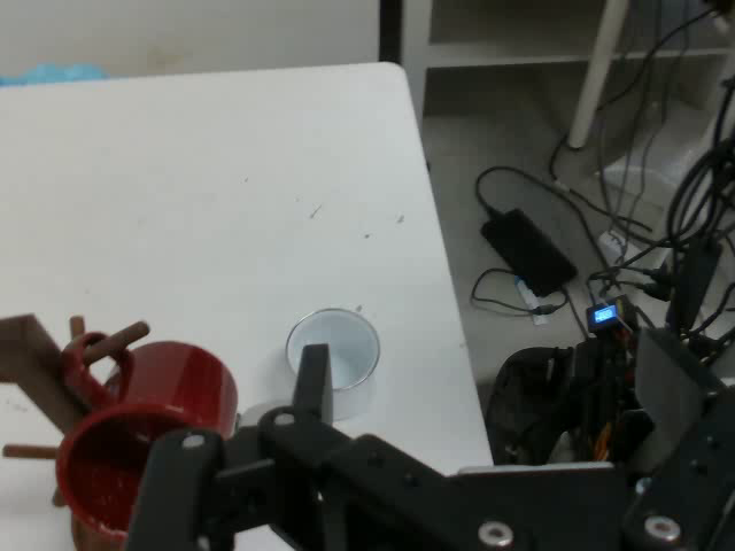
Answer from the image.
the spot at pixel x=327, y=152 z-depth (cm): 87
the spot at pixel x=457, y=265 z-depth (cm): 144
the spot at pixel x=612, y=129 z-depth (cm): 166
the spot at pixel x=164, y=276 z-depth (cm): 76
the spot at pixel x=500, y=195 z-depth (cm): 154
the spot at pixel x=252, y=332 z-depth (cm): 73
